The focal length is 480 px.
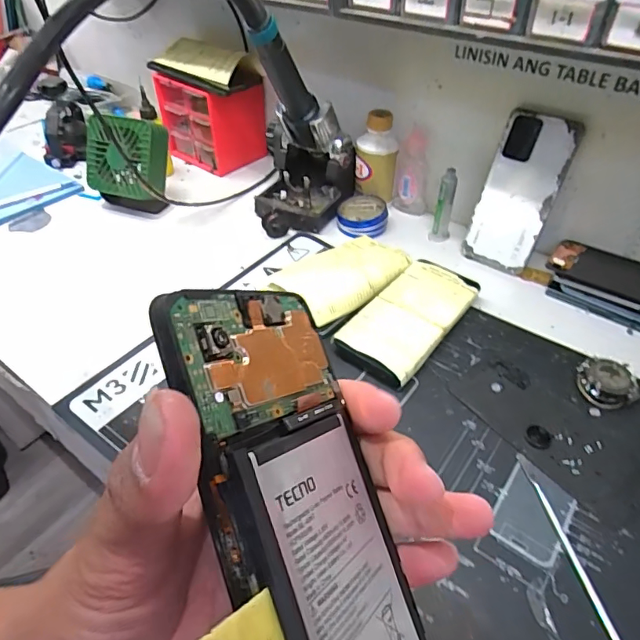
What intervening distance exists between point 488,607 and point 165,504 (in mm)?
269

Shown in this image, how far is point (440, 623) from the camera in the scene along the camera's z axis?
0.967ft

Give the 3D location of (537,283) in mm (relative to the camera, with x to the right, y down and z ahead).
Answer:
(237, -40, 524)

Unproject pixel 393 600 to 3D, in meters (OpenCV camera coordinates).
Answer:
(0.024, 0.093, 0.159)

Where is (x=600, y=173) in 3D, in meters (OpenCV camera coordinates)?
(0.283, -0.148, 0.486)

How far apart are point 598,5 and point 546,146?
16.8cm

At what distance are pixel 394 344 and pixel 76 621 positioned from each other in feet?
1.054

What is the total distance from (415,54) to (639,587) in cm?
52.9

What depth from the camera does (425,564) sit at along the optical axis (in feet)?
0.567

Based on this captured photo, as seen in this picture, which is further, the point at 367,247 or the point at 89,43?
the point at 89,43

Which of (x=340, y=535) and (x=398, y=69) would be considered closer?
(x=340, y=535)

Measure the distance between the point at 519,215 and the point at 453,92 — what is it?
15.7cm

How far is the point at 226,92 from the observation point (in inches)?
24.57

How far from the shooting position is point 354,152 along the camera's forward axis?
0.609m

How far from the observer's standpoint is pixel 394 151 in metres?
0.585

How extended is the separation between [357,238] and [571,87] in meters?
0.259

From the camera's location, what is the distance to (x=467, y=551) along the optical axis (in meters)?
0.324

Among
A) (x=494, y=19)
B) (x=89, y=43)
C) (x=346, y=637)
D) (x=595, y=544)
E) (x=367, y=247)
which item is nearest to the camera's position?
(x=346, y=637)

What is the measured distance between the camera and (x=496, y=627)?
0.961ft

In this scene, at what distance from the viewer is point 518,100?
495 millimetres

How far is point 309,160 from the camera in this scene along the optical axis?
621 millimetres

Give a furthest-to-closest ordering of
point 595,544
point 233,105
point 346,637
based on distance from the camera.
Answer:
point 233,105 → point 595,544 → point 346,637

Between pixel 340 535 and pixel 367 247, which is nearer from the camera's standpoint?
pixel 340 535
